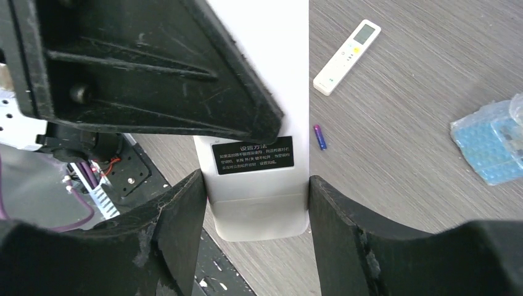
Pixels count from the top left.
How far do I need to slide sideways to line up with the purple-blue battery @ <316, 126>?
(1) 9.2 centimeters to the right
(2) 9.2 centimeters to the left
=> 1
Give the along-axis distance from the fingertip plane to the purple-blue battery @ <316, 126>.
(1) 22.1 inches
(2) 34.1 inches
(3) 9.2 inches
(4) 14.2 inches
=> 3
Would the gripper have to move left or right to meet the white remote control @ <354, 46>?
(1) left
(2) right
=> 2
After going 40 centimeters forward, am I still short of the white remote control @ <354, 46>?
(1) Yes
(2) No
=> 2
